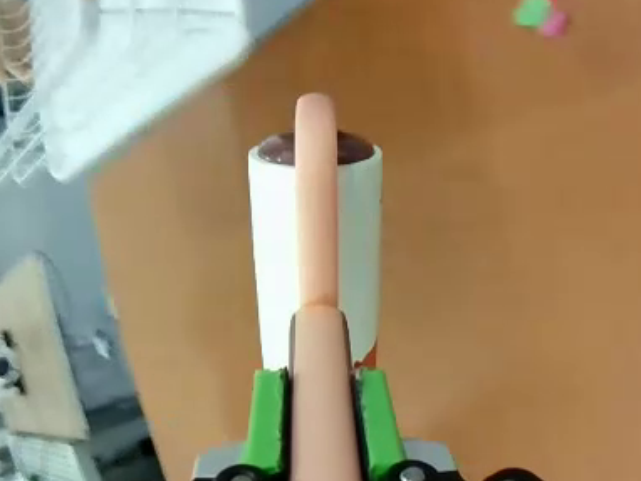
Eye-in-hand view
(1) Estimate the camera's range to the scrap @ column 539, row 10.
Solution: 43.2 cm
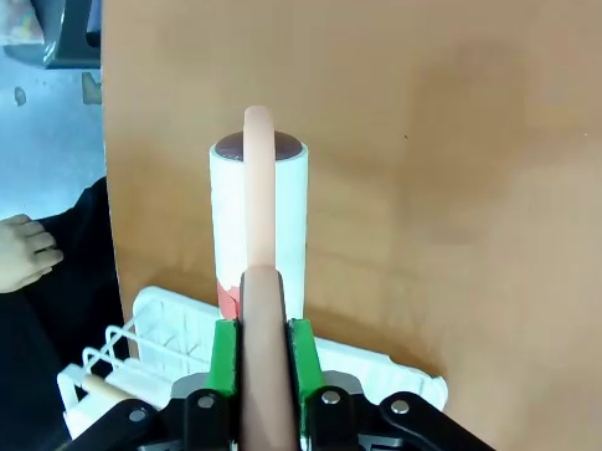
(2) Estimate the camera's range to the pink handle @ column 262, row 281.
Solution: 15.3 cm
